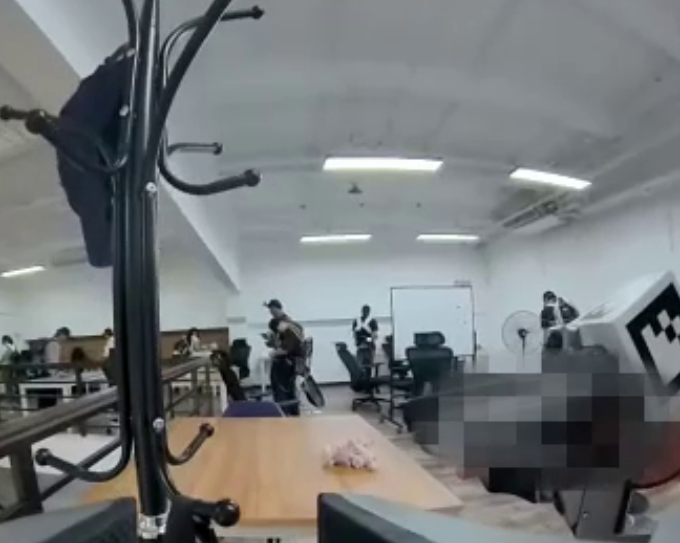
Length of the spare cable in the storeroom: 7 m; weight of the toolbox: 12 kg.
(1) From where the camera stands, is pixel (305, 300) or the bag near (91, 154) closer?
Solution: Closer: the bag near (91, 154)
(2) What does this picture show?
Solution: A wide-angle view of a workspace shows a black coat rack in front, a wooden table with a small crumpled pinkish item on it, and several people and office chairs in the background.
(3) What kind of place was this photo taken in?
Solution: It was taken in a large indoor office or workshop with white walls and ceiling lights.
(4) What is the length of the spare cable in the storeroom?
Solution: 7 m
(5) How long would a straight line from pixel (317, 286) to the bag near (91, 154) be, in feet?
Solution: I get 18.0 ft.
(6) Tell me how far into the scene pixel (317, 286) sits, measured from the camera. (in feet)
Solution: The camera is 18.9 ft from pixel (317, 286).
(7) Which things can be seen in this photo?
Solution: In view are a coat rack with a dark item hanging on it, a table, office chairs, a whiteboard, a fan, ceiling lights, a railing and several people.
